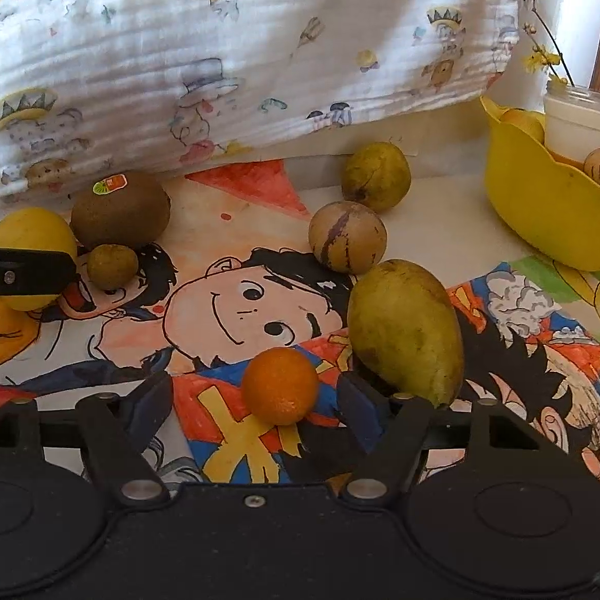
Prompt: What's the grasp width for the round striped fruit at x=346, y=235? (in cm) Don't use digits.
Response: five centimetres

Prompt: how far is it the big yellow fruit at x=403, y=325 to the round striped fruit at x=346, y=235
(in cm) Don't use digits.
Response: eight centimetres

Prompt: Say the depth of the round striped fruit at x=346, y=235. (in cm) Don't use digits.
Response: twenty-two centimetres

